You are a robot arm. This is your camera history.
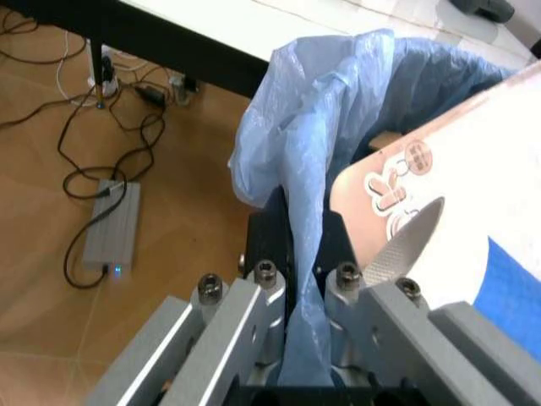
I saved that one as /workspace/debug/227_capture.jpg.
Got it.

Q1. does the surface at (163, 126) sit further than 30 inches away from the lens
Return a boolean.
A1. True

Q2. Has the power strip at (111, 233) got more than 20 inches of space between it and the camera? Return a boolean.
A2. True

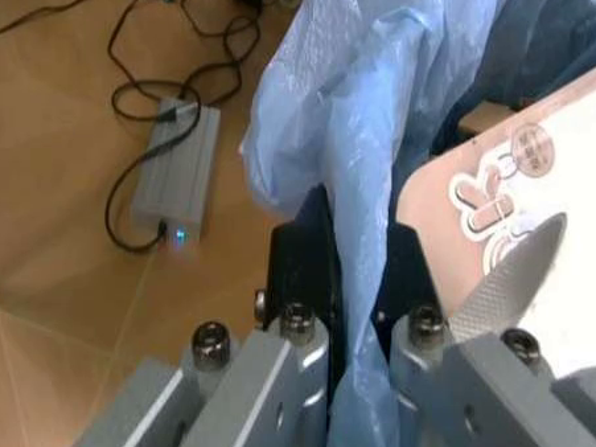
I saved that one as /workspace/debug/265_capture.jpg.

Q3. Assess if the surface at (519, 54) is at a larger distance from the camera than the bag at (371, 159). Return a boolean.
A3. True

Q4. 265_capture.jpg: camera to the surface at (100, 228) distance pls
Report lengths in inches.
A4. 32.4 inches.

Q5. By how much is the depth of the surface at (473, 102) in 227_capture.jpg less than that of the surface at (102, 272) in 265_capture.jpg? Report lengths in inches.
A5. 25.2 inches.

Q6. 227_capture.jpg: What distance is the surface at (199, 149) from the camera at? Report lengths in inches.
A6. 48.3 inches.

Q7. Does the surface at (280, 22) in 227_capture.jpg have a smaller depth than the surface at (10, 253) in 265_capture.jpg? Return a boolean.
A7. True

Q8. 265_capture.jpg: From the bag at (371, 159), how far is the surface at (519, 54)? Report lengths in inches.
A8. 3.5 inches.

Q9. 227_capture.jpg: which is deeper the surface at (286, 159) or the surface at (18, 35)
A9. The surface at (18, 35).

